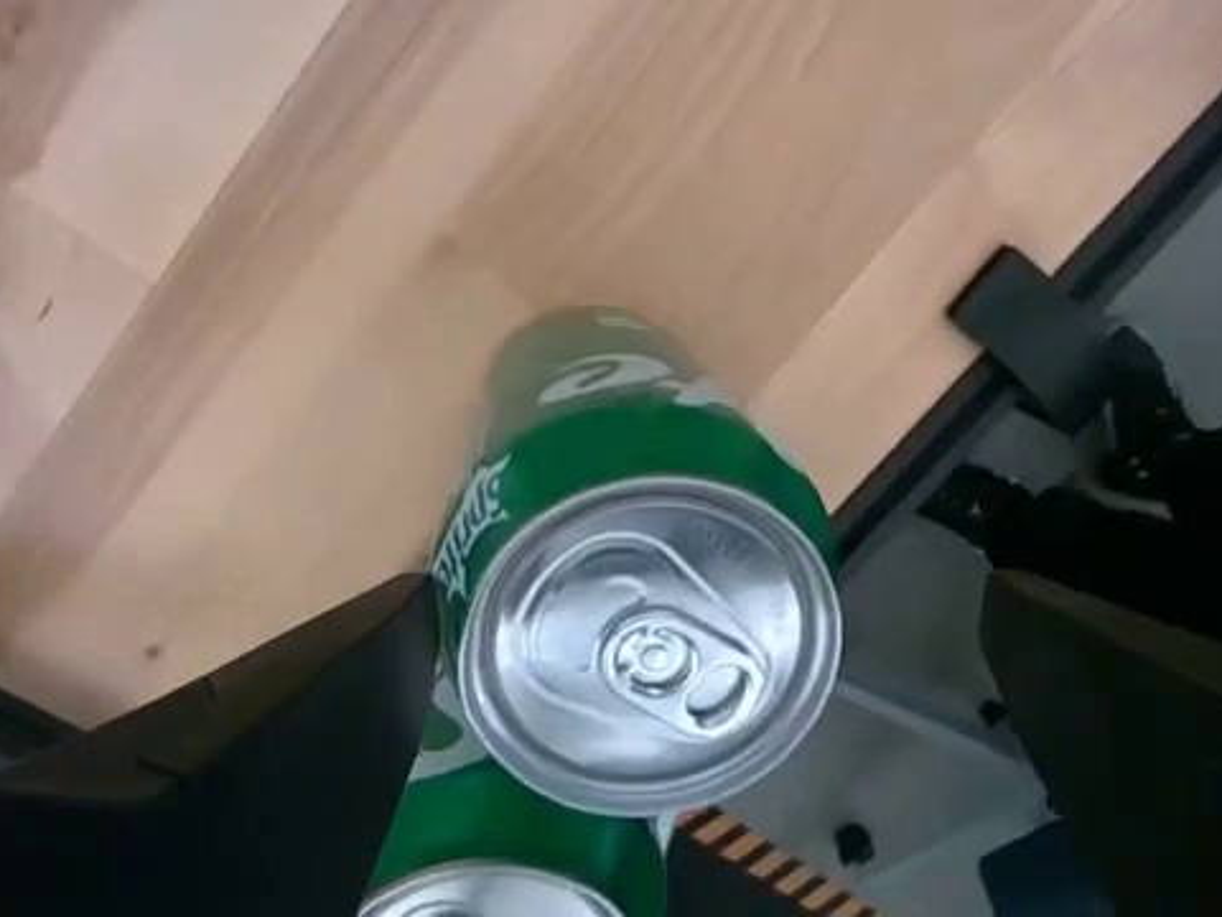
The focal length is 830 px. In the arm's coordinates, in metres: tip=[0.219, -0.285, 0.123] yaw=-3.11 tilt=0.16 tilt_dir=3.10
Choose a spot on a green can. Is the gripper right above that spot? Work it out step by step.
Green can: at (653, 635)
Where the gripper would land: (702, 595)
Gap right in the image ≈ -0.007 m
Gap up in the image ≈ -0.005 m
Image right, in the arm's axes = (cos(yaw), sin(yaw)) = (cos(-3.11), sin(-3.11)) = (-1.000, -0.032)
Image up, in the arm's axes = (-sin(yaw), cos(yaw)) = (0.032, -1.000)
Move = gap right * image right + gap up * image up = -0.007 * (-1.000, -0.032) + (-0.005) * (0.032, -1.000) = (0.007, 0.005) m
Goal = tip + move = (0.219, -0.285) + (0.007, 0.005) = (0.226, -0.280) m
Length of the move = sqrt(0.007^2 + 0.005^2) = 0.009 m
Lined up (within 0.02 m)? 0.009 < 0.02, so yes
